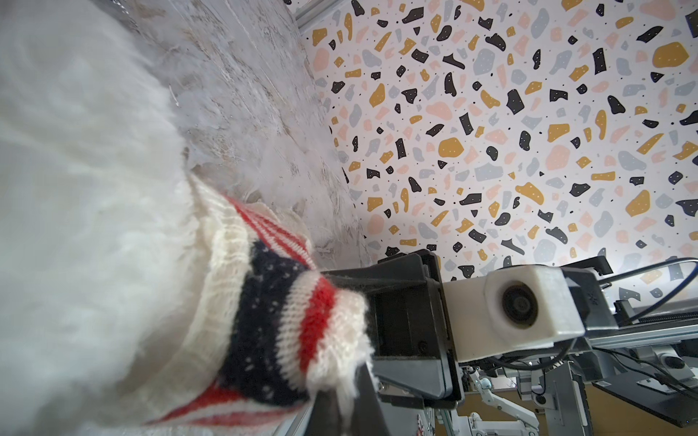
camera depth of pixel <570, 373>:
61.2 centimeters
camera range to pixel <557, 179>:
64.9 centimeters
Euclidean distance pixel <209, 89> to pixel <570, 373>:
93.0 centimeters
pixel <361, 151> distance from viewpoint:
75.1 centimeters
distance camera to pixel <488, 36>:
64.3 centimeters
